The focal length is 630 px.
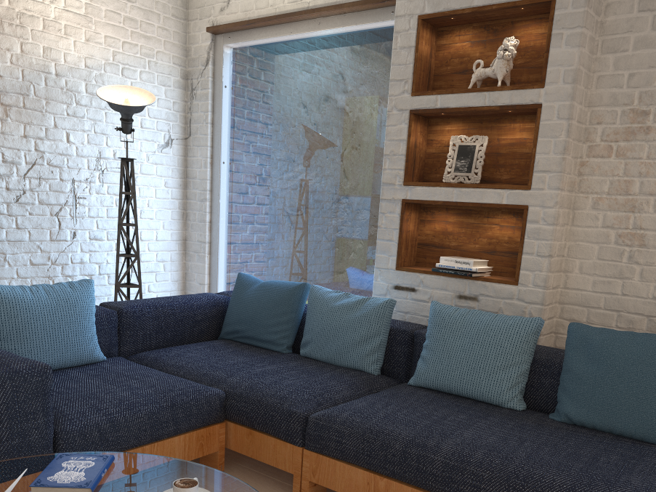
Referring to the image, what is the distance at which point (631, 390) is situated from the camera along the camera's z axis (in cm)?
229

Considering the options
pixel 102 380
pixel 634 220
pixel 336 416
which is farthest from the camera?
pixel 634 220

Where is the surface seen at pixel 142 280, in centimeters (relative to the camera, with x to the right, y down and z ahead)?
(-131, 25, 450)

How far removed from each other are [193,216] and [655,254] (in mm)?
3071

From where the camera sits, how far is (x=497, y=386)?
258cm

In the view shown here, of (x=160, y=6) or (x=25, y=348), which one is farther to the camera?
(x=160, y=6)

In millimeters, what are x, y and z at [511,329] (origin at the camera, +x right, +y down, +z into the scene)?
(771, 348, 2639)

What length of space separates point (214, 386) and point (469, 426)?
45.5 inches

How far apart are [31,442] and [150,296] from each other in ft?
8.45

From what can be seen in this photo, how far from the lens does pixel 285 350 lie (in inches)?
132

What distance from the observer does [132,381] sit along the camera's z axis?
2647 mm

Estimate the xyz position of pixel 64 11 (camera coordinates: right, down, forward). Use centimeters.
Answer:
(-154, -134, 398)

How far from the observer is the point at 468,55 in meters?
3.39

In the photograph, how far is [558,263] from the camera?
3019 mm

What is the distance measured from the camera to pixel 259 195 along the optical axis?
443 centimetres

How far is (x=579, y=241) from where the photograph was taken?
3028 millimetres

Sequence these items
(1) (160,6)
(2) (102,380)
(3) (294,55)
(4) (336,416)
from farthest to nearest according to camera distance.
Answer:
(1) (160,6)
(3) (294,55)
(2) (102,380)
(4) (336,416)

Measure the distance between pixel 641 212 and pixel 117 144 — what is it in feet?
10.3

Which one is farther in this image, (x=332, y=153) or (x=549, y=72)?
(x=332, y=153)

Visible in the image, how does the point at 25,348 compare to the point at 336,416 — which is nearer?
the point at 336,416

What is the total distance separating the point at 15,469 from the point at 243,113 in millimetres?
3189

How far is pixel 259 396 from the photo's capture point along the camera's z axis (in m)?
2.64

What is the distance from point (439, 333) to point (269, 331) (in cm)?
101
